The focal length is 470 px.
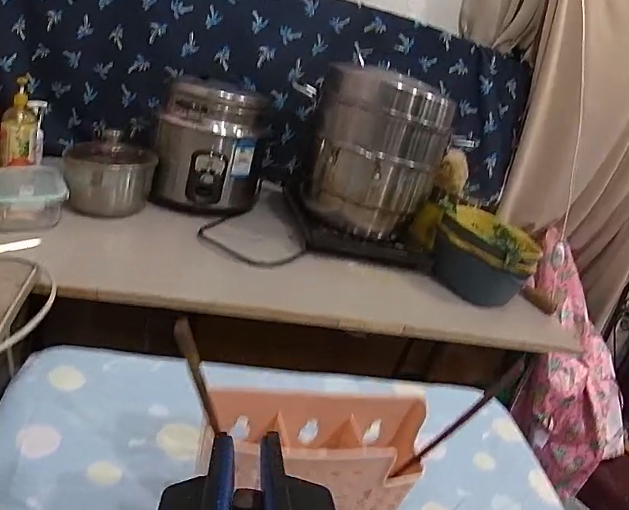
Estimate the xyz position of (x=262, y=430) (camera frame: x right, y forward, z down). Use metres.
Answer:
(-0.040, 0.351, 0.140)

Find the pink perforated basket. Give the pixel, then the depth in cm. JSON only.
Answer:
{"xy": [342, 438], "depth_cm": 37.4}

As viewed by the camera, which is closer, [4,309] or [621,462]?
[4,309]

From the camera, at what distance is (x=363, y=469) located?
0.309m

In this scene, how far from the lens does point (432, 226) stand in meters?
1.035

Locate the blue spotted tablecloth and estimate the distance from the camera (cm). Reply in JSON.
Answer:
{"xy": [72, 461], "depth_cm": 36.6}

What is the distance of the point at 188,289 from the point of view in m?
0.654

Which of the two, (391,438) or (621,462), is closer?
(391,438)

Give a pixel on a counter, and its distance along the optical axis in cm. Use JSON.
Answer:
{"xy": [245, 279], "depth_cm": 73.0}

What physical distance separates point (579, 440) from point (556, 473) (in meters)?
0.103

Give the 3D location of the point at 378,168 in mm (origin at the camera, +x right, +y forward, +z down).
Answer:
(120, 841, -161)

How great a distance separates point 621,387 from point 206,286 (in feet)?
4.624

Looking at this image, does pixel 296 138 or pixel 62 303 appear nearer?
pixel 62 303

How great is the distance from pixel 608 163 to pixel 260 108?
102.4 cm

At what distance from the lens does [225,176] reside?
884mm

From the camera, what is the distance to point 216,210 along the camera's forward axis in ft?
2.997

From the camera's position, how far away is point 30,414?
15.64 inches

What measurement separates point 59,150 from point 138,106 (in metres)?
0.248

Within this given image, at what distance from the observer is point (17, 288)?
0.487 m

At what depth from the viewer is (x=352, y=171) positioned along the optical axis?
857 mm
